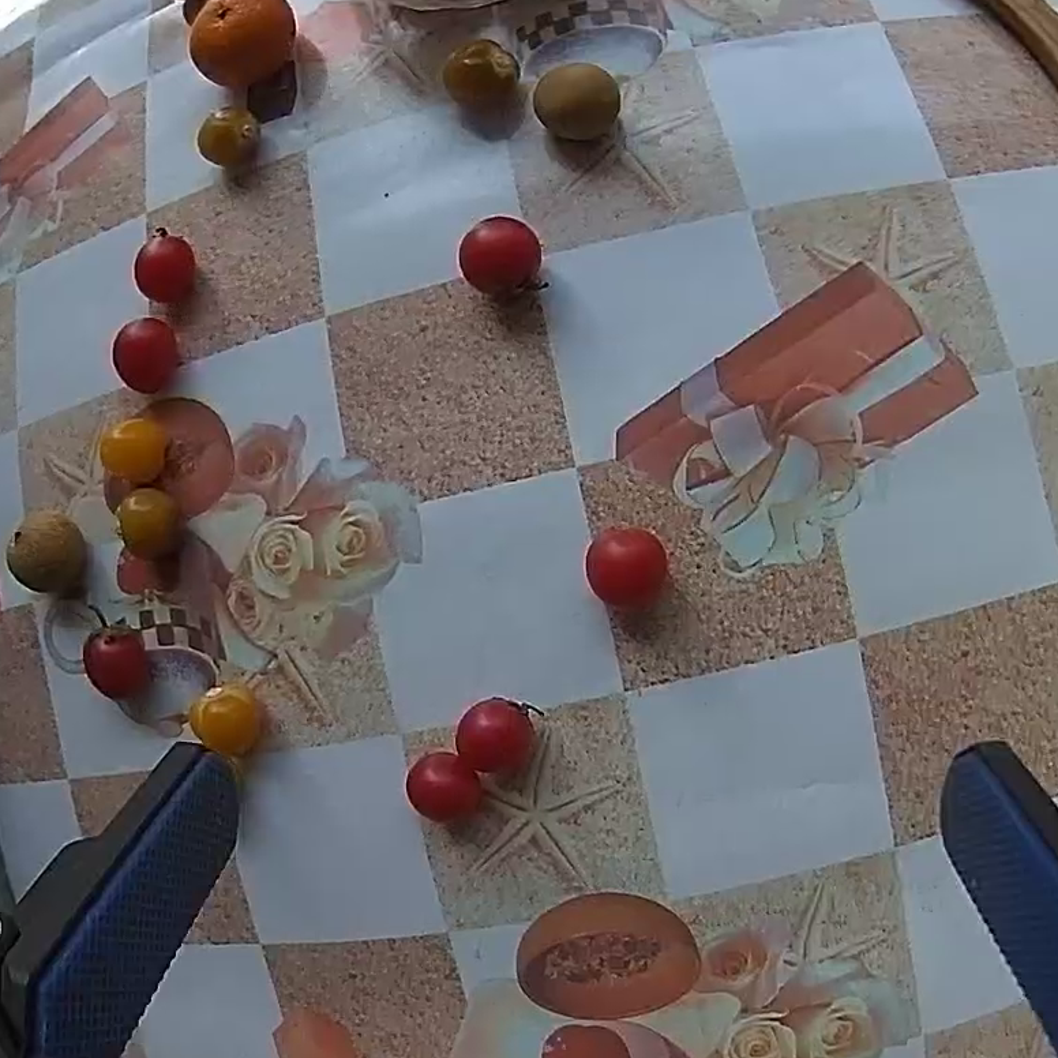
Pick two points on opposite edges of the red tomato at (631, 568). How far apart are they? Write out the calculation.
Physical span ≈ 2.1 cm
Edges: (585, 568), (668, 568)
Span in the image = 668 - 585 = 83 px
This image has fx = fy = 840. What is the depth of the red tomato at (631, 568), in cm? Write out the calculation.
Distance = focal length * physical span / span in the image = 840 * 2.1 / 83 = 21.3 cm
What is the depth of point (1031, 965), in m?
0.077
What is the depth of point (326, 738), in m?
0.233
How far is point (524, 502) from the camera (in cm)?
23.3
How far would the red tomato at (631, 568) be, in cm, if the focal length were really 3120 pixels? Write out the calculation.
Distance = focal length * physical span / span in the image = 3120 * 2.1 / 83 = 78.9 cm
